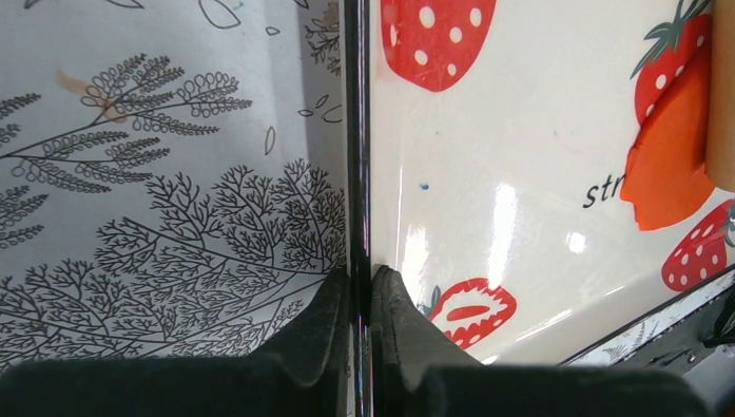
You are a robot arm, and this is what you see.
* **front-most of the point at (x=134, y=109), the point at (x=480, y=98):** point at (x=134, y=109)
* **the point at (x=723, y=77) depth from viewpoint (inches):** 7.4
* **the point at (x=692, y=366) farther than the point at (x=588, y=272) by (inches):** 9.1
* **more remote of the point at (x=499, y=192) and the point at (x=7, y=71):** point at (x=499, y=192)
